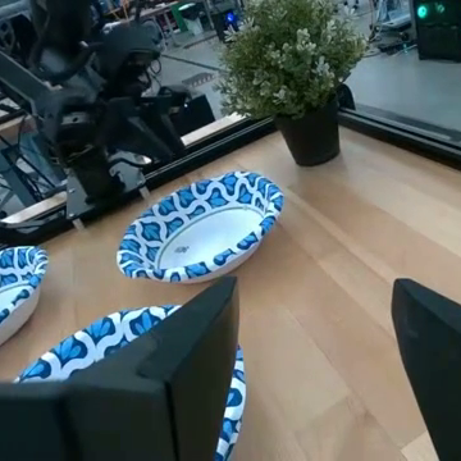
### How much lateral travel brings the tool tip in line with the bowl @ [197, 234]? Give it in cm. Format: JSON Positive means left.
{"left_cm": 11.4}

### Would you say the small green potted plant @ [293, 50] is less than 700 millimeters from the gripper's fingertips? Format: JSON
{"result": true}

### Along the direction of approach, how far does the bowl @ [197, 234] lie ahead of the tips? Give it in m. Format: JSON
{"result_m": 0.371}

